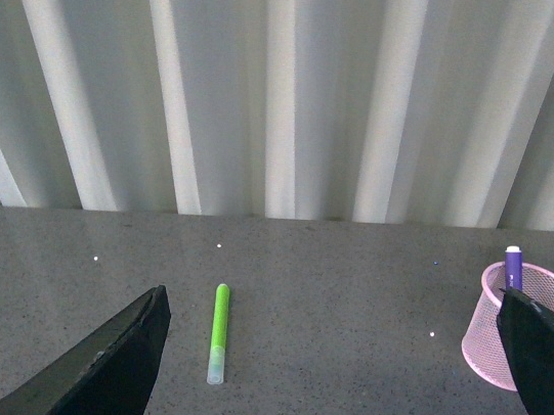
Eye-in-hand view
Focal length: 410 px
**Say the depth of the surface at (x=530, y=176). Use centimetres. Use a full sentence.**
The distance between the lens and the surface at (x=530, y=176) is 63.6 centimetres.

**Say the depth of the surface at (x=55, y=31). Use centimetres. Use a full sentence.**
The distance between the lens and the surface at (x=55, y=31) is 52.6 centimetres.

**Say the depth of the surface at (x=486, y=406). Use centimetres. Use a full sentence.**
The distance between the lens and the surface at (x=486, y=406) is 37.6 centimetres.

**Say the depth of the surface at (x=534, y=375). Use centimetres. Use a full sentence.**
The distance between the lens and the surface at (x=534, y=375) is 8.3 centimetres.

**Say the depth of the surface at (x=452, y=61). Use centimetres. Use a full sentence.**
The distance between the lens and the surface at (x=452, y=61) is 55.9 centimetres.

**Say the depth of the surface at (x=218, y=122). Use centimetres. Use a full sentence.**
The distance between the lens and the surface at (x=218, y=122) is 60.8 centimetres.

